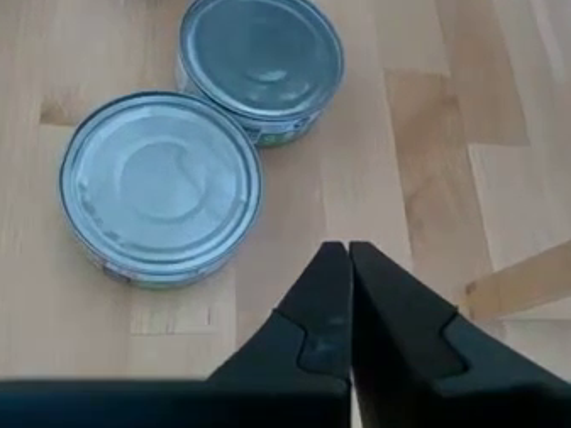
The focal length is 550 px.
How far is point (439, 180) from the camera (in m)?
0.312
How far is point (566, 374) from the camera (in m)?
0.282
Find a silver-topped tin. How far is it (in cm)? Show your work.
Location: (261, 46)
Edge pixels: (192, 7), (327, 104)
Apparent size = √((327 − 192)² + (104 − 7)²) = 166 px
Real size ≈ 8.4 cm
Distance from the camera = focal length × real size ÷ apparent size = 550 × 8.4 ÷ 166 = 27.8 cm
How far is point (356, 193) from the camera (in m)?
0.294
